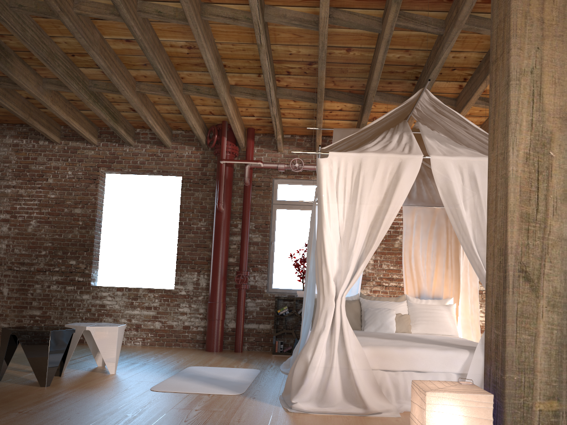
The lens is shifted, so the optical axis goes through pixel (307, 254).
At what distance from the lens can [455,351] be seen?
408 cm

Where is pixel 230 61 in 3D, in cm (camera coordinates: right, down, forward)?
(-89, -218, 550)

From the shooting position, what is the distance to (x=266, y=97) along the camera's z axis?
6.19 meters

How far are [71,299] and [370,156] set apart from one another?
5.60m

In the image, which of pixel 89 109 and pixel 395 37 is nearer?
pixel 395 37

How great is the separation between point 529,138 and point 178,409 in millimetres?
3001

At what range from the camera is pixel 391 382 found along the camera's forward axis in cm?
400

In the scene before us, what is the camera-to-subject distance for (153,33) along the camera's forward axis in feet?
16.2

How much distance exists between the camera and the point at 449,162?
13.2 feet

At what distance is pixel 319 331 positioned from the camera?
155 inches

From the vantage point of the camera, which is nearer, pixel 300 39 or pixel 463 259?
pixel 300 39

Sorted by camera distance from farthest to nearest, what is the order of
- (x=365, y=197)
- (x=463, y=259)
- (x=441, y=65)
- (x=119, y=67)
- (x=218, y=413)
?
1. (x=463, y=259)
2. (x=119, y=67)
3. (x=441, y=65)
4. (x=365, y=197)
5. (x=218, y=413)

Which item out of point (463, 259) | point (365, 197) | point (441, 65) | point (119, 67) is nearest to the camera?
point (365, 197)

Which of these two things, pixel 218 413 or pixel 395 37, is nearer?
pixel 218 413

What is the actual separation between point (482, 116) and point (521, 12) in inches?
180

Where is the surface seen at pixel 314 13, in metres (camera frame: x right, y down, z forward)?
(0.06, -2.26, 4.57)

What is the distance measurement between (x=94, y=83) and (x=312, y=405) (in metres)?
4.87

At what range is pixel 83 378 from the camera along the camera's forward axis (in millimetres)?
4744

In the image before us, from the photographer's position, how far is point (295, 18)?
4.54 m

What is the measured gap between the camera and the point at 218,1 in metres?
4.47

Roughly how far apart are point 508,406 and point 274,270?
557cm

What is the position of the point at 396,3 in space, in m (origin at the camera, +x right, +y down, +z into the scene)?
(0.71, -2.05, 3.98)

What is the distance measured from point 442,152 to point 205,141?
14.3ft
